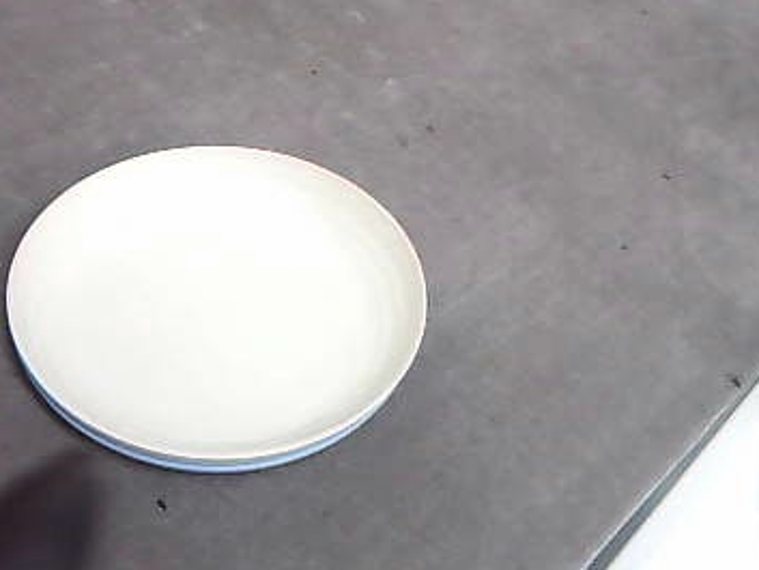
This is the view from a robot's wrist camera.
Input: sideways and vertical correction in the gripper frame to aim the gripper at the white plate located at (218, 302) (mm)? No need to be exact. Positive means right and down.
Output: (-119, 143)
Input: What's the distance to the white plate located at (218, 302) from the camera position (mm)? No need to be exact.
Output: 514
